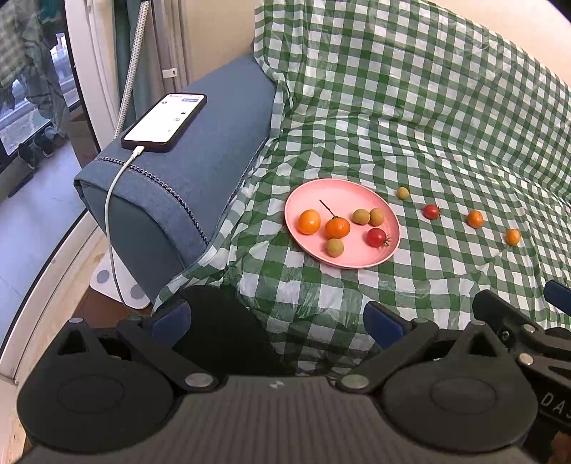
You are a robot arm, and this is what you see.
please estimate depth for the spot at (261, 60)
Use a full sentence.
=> Measured from the camera, the spot at (261, 60) is 557 mm away.
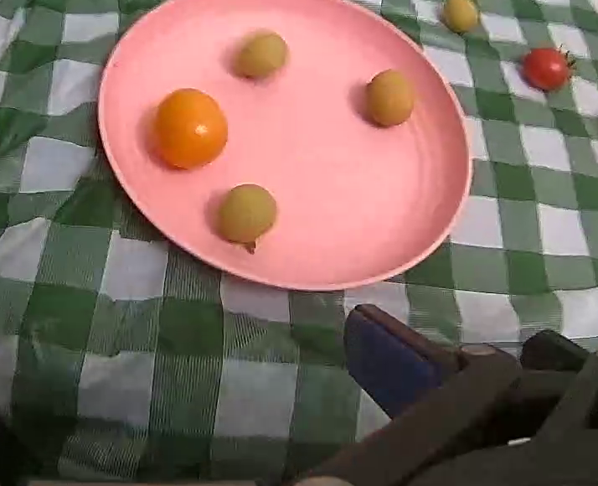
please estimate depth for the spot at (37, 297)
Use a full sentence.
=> Measured from the camera, the spot at (37, 297) is 246 mm away.
